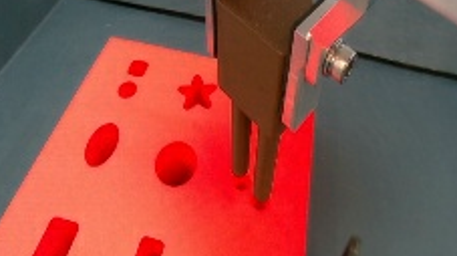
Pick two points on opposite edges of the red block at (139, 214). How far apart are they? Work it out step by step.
Real size ≈ 23.0 cm
Edges: (11, 205), (306, 226)
Size in pixels = √((306 - 11)² + (226 - 205)²) = 296 px
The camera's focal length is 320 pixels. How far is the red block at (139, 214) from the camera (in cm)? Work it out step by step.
Distance from the camera = focal length · real size / size in pixels = 320 · 23.0 / 296 = 24.9 cm
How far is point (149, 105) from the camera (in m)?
0.299
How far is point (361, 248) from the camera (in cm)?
28.6
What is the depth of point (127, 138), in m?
0.279
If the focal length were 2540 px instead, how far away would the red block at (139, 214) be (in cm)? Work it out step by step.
Distance from the camera = focal length · real size / size in pixels = 2540 · 23.0 / 296 = 197.4 cm
